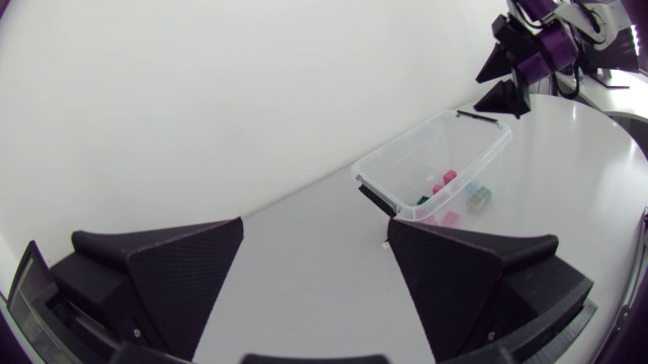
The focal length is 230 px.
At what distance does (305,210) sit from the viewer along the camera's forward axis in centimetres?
66.4

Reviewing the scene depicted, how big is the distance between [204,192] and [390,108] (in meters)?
0.70

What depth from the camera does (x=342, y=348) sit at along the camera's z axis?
286mm

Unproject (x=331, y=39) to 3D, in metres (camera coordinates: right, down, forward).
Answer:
(0.052, -0.381, 0.625)

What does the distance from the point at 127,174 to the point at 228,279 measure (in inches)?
19.48

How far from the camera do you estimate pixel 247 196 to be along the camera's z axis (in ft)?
2.42

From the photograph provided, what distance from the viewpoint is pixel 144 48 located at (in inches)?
18.73

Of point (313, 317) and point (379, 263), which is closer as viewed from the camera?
point (313, 317)

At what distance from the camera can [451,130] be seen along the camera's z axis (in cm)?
45.6

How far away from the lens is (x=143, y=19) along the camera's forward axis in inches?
17.20

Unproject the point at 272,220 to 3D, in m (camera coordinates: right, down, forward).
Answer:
(-0.127, 0.171, 0.680)

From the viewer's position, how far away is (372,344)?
0.902 feet

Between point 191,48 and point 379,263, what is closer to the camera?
point 379,263

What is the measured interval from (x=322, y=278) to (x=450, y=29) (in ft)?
3.27

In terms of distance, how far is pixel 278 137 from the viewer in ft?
2.29

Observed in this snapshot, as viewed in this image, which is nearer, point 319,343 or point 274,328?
point 319,343

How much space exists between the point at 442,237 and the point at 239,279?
574mm
